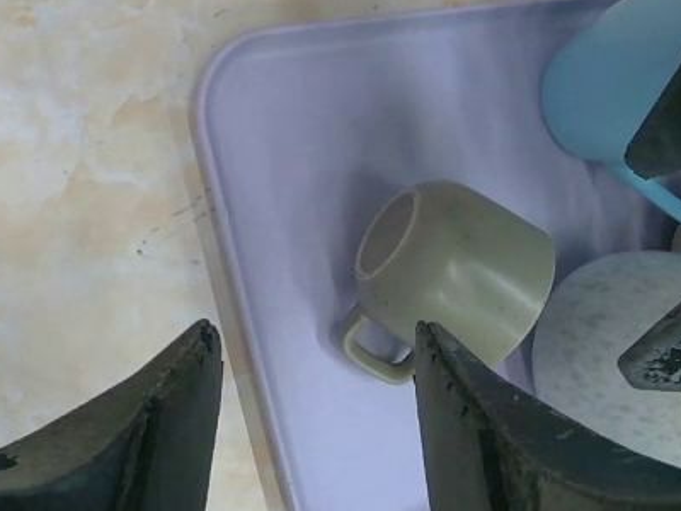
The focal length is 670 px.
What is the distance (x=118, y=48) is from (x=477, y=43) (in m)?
0.161

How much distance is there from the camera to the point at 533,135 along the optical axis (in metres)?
0.322

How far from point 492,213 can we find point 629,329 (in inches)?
2.77

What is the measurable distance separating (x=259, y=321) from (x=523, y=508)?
0.629 ft

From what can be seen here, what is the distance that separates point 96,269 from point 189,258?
0.113 ft

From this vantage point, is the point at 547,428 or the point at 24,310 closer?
the point at 547,428

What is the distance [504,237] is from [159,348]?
5.18 inches

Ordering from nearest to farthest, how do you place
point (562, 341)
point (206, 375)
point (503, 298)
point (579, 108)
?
1. point (206, 375)
2. point (503, 298)
3. point (562, 341)
4. point (579, 108)

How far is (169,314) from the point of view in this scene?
0.809 ft

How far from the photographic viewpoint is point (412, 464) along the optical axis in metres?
0.286

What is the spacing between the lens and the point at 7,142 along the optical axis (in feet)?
0.736

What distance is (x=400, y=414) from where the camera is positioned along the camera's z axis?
0.284m

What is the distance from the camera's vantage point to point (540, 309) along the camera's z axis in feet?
0.770

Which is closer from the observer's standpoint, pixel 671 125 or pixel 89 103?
pixel 671 125

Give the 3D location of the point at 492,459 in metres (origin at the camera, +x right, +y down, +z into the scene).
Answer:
(0.020, 0.026, 0.086)

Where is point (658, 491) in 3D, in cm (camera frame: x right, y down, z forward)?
(3.0, 2.2, 6.3)

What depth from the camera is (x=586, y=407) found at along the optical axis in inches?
10.46

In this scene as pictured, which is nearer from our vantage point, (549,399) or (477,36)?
(549,399)

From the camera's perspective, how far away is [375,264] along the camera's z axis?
0.241 metres

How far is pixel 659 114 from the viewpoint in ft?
0.675

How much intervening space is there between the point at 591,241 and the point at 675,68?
4.12 inches

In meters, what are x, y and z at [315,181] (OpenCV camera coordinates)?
(-0.010, -0.030, 0.272)

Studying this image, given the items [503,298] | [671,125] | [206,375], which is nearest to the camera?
[206,375]
